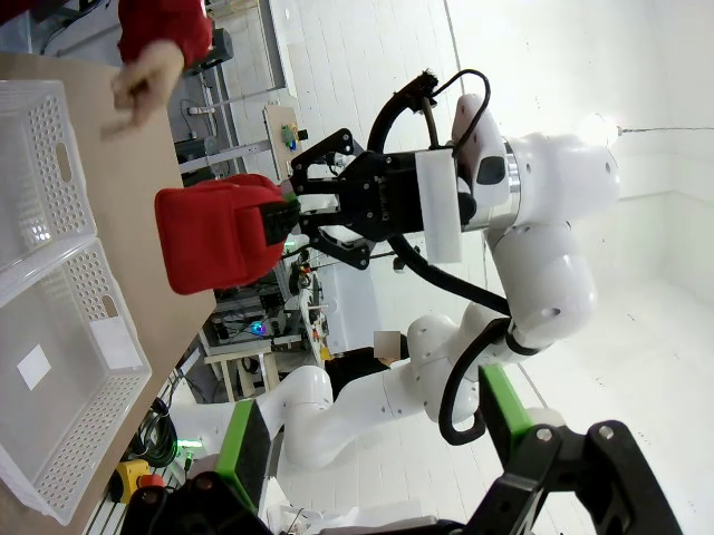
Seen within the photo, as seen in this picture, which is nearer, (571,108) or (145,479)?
(145,479)

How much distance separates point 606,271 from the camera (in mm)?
4386

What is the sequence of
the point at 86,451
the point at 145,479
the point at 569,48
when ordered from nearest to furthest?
the point at 86,451 → the point at 145,479 → the point at 569,48

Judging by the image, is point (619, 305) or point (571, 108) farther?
point (619, 305)

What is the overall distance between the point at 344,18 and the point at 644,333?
4.439 metres

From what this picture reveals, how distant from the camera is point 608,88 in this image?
11.645 feet

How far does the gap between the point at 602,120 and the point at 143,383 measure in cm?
379.5

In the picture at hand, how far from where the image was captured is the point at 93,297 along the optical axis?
1.546 feet

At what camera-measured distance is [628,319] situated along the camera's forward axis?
379.1cm

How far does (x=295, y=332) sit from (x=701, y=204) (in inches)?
181.62

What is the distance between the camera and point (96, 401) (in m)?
0.452

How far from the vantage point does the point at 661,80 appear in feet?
11.187

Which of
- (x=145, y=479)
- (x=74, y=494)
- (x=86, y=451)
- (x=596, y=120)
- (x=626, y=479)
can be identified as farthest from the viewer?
(x=596, y=120)

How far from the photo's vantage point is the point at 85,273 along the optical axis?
1.498ft

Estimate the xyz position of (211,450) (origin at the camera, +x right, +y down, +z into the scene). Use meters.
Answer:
(-0.336, 0.406, 0.824)

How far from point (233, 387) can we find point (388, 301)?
194.6cm

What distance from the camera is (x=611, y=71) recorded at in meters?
3.467

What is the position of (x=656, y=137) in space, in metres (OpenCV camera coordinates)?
(3.545, -1.617, 3.692)

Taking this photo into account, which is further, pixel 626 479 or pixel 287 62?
pixel 287 62

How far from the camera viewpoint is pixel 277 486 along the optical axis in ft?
3.787

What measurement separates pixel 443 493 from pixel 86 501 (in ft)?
9.019

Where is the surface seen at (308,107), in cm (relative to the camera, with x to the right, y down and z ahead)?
(-50.1, -166.6, 381.6)

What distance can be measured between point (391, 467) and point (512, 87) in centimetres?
378.1
